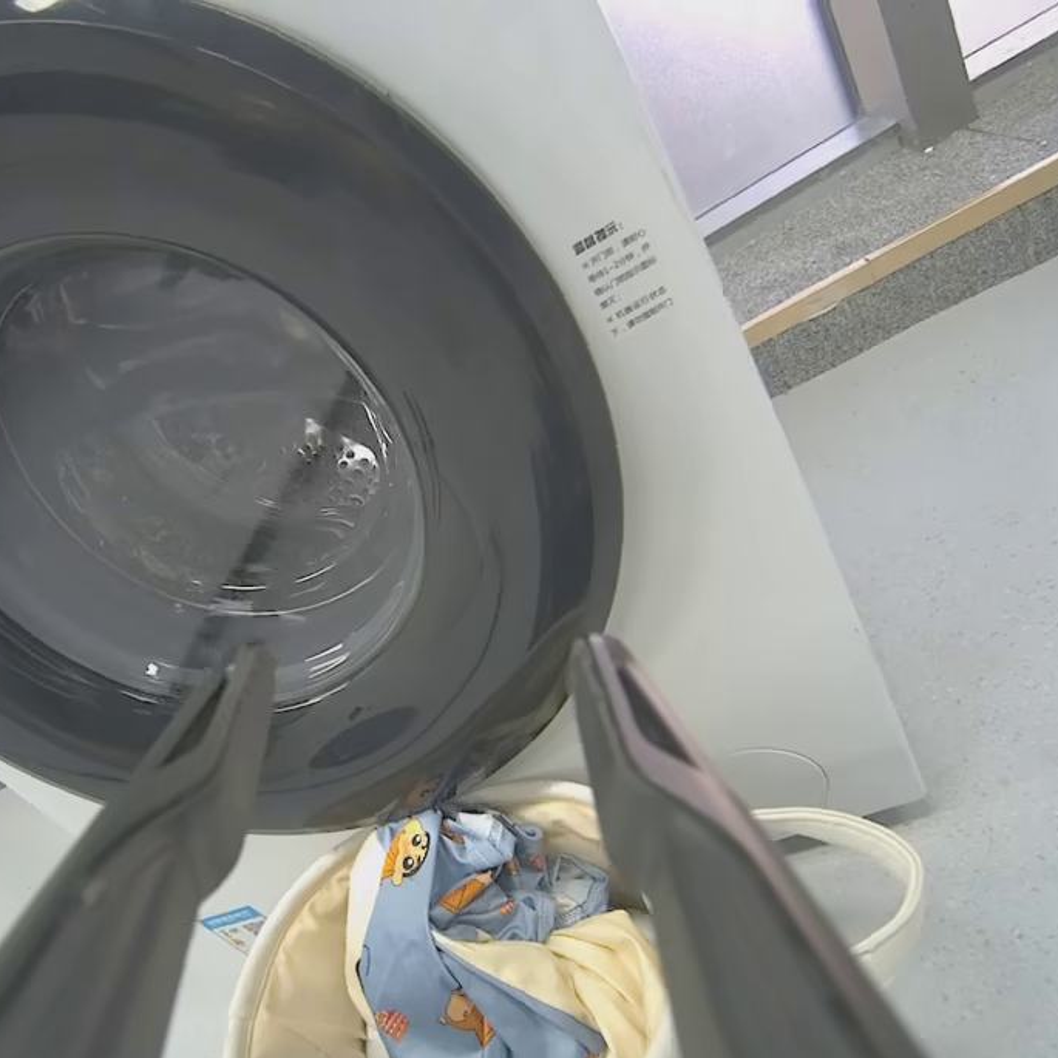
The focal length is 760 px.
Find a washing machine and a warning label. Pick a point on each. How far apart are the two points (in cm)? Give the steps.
Washing machine: at (107, 337), depth ~ 40.7 cm
Warning label: at (615, 252), depth ~ 34.2 cm
Gap across the image ~ 25.8 cm
Depth gap = 40.7 - 34.2 = 6.5 cm
Total distance = sqrt(gap across the image**2 + depth gap**2) = sqrt(25.8**2 + 6.5**2) = 26.6 cm
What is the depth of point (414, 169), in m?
0.289
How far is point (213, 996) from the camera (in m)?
0.834
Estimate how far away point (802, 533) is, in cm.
41.3
